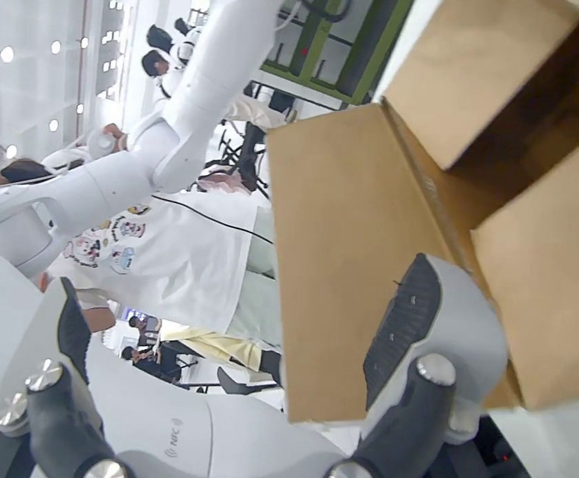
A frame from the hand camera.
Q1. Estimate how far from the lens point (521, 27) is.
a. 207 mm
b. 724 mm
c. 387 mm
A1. a

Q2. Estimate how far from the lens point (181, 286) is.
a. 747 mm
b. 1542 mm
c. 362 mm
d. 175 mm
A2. a

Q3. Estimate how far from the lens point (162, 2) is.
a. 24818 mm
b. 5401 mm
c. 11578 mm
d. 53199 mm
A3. b

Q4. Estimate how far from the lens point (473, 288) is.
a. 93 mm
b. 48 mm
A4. a

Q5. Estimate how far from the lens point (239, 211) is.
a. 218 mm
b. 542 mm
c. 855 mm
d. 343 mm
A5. c

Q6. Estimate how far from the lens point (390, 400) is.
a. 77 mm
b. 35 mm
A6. a

